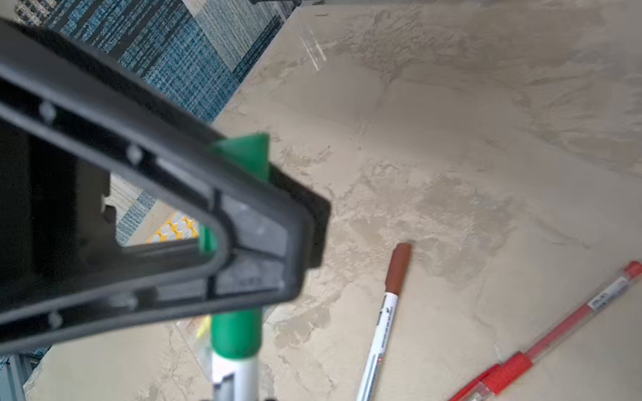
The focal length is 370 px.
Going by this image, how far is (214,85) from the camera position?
639 mm

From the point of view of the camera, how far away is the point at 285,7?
68.2 cm

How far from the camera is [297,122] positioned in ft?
1.617

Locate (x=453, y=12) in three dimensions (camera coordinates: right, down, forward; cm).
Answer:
(14.4, -20.0, 47.8)

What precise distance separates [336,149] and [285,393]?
0.247 m

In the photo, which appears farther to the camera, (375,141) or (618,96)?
(375,141)

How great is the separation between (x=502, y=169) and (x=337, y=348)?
0.641 feet

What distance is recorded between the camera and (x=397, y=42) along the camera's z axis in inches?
19.38

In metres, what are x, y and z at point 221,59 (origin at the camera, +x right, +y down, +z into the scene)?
(-0.177, -0.230, 0.637)

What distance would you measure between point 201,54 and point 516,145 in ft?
1.557

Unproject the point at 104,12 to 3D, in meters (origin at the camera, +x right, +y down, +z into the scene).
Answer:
(-0.302, -0.248, 0.474)

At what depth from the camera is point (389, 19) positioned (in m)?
0.520

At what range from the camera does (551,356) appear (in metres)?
0.270

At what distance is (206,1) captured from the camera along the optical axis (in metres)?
0.584

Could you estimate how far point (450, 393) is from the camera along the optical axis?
0.277 metres

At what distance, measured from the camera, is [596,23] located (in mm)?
392

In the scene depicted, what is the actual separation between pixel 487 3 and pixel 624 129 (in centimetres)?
20.4

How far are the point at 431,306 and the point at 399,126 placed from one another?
18.4 cm

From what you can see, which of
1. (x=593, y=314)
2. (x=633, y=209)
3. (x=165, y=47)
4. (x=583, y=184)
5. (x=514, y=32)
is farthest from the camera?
(x=165, y=47)

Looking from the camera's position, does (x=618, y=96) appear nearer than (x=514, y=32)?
Yes

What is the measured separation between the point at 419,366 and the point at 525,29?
1.060ft

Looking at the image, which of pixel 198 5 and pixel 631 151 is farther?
pixel 198 5

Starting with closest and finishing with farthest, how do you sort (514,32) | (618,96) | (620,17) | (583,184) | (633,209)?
(633,209) → (583,184) → (618,96) → (620,17) → (514,32)
